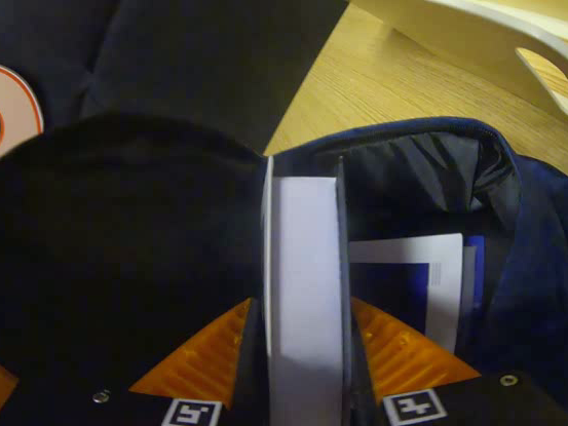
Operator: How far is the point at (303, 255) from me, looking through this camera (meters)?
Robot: Approx. 0.124m.
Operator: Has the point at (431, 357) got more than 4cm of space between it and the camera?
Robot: Yes.
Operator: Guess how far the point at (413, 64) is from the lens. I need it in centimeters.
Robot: Approx. 28.9cm.
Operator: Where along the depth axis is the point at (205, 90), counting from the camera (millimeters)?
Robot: Approx. 435mm.
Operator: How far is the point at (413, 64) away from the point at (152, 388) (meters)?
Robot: Approx. 0.358m.
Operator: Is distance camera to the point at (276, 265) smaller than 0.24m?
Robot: Yes.
